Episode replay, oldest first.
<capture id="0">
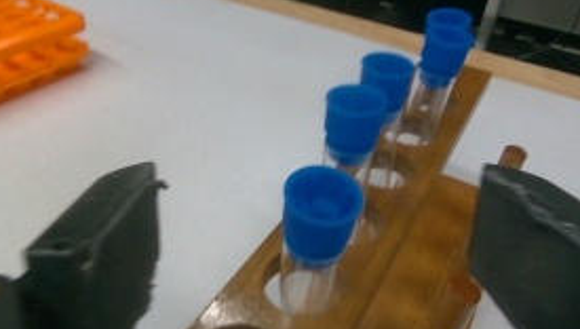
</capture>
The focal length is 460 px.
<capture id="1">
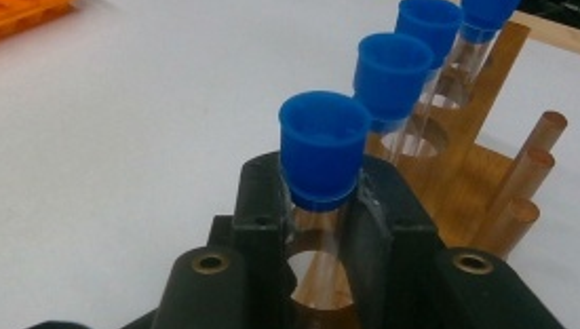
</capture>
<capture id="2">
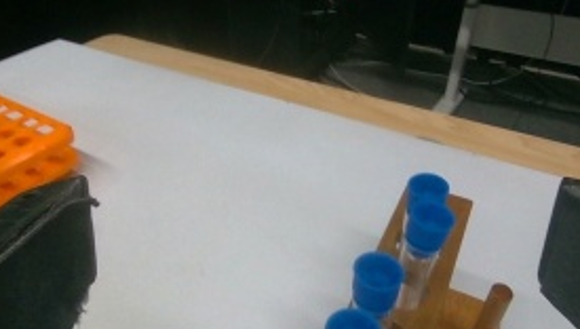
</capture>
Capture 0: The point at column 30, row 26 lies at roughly 13.9 inches from the camera.
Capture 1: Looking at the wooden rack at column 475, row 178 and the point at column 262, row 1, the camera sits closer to the wooden rack at column 475, row 178.
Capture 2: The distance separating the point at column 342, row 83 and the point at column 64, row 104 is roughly 61.7 inches.
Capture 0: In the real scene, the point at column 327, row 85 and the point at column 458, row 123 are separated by 8.1 inches, point to point.
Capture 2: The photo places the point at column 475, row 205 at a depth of 14.6 inches.
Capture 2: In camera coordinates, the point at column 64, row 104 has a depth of 19.9 inches.
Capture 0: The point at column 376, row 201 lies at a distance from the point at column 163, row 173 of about 6.9 inches.
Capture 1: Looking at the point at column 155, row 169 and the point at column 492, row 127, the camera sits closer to the point at column 155, row 169.
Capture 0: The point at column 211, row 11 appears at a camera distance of 20.1 inches.
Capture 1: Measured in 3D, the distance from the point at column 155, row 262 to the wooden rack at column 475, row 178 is 6.4 inches.
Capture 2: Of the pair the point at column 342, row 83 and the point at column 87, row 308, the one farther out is the point at column 342, row 83.
